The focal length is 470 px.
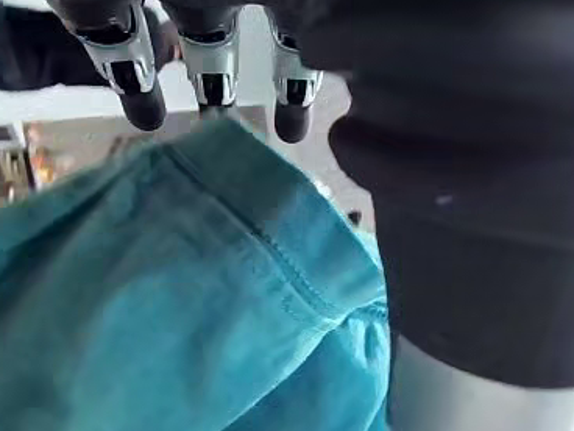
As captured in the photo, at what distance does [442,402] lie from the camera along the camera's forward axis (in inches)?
2.89

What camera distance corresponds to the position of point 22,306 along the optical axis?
10.8cm

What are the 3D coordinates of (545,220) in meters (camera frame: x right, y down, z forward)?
(0.029, 0.001, 0.054)

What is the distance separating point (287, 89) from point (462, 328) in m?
0.140

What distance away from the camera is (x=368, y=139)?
2.49 inches

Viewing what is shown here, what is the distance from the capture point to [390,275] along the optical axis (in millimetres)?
74

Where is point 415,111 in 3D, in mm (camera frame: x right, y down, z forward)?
(16, -13, 60)

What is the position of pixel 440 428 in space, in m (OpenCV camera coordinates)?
(0.024, 0.033, 0.074)

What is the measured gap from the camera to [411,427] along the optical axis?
8.0 centimetres

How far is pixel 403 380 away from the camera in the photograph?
8.4cm

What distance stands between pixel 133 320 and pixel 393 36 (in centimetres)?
8.1

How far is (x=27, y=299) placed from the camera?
108 millimetres

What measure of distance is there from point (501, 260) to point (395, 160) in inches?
0.70

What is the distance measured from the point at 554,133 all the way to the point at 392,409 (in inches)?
2.18

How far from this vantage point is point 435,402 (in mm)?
74

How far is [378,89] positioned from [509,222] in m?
0.022

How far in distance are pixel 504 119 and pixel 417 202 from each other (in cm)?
1.4

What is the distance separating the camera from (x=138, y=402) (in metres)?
0.103
